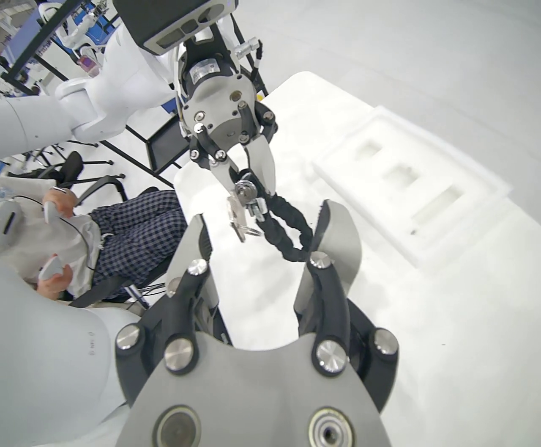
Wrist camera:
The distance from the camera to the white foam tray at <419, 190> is 36 centimeters.
